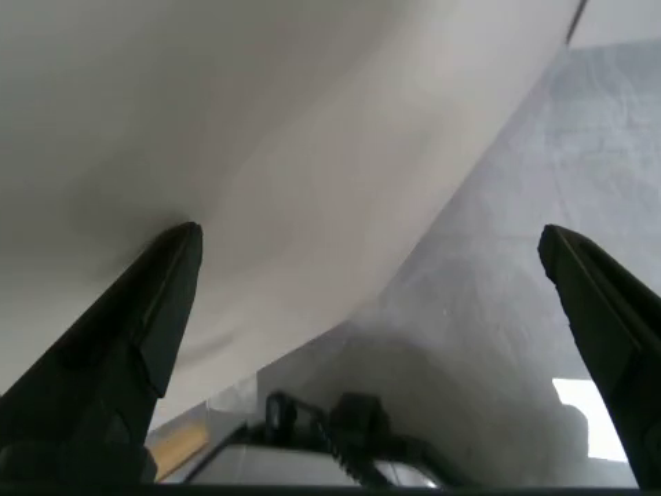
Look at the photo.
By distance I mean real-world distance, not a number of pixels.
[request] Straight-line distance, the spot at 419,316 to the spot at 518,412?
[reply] 196 mm
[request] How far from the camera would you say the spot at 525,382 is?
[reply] 638 mm
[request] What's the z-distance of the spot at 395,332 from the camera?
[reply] 708 mm
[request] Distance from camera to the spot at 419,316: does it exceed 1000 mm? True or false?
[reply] false
